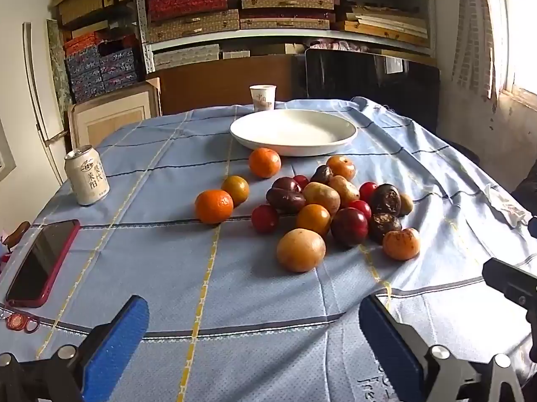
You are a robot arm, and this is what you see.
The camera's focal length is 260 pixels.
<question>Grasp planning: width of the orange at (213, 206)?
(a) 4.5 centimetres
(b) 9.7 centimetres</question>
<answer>a</answer>
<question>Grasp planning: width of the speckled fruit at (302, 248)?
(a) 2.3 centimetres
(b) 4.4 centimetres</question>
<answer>b</answer>
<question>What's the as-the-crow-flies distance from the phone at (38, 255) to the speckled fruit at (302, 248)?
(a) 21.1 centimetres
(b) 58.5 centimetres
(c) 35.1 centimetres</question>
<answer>c</answer>
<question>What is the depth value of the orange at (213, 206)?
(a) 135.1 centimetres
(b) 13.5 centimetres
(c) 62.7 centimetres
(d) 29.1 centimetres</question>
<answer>d</answer>
